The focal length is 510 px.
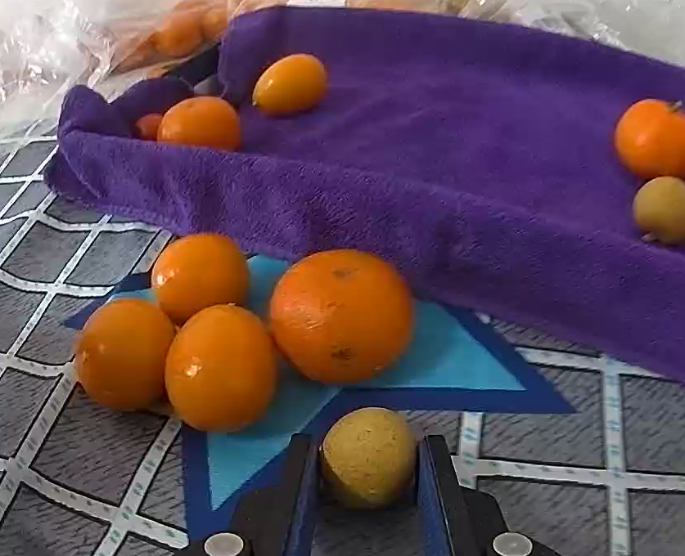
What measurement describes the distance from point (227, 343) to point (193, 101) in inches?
5.66

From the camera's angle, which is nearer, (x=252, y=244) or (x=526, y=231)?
(x=526, y=231)

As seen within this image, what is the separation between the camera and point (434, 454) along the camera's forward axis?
0.10 meters

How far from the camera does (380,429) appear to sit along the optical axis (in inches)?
4.33

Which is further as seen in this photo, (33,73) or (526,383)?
(33,73)

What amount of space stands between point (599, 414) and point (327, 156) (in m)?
0.16

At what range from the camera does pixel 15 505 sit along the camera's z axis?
0.11 metres

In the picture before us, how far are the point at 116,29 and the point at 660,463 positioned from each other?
38.1 cm

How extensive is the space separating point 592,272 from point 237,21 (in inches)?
11.40

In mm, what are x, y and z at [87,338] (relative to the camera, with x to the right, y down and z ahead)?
(-75, 16, 134)

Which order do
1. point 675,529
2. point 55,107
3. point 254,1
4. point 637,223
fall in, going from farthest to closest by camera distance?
point 254,1, point 55,107, point 637,223, point 675,529

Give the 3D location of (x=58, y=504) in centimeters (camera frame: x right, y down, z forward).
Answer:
(-8.2, 6.2, 11.6)

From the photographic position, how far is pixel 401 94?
10.67 inches

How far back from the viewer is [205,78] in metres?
0.27

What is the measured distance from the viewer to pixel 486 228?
141mm

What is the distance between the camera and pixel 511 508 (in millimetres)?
111

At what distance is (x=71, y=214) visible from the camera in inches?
8.87

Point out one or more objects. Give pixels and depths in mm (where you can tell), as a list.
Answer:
- blue star-shaped mat [439, 361]: 148 mm
- purple towel [481, 191]
- brownish small fruit [665, 209]: 163 mm
- small yellow round fruit [368, 457]: 106 mm
